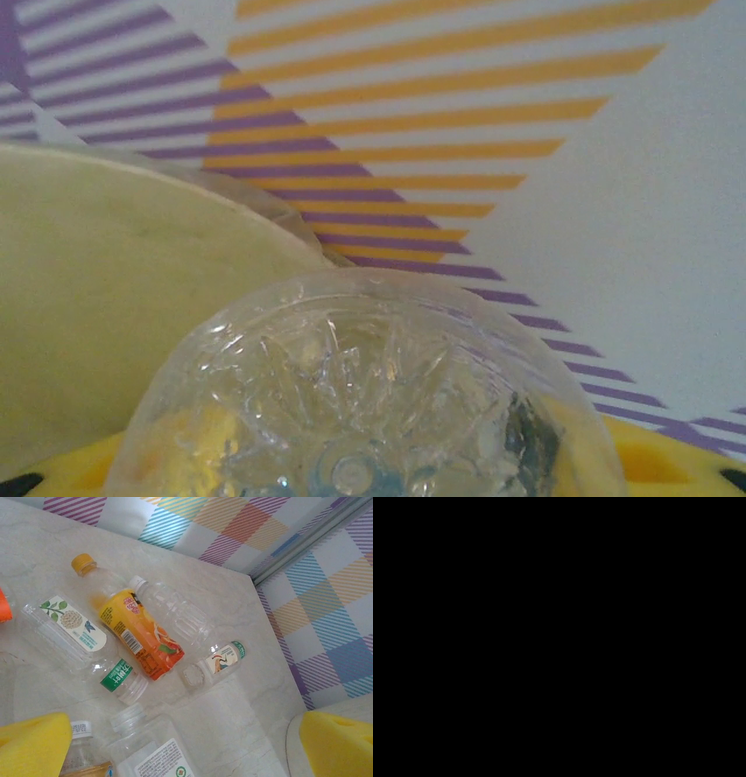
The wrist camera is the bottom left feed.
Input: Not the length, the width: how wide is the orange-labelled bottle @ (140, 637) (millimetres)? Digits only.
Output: 55
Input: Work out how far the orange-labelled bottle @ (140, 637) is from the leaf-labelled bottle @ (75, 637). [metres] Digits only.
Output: 0.083
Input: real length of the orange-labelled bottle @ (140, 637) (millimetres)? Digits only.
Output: 202
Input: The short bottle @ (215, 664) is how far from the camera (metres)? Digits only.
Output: 0.356
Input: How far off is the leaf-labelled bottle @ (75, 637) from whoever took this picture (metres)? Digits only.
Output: 0.247
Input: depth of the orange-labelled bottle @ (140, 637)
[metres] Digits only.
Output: 0.305
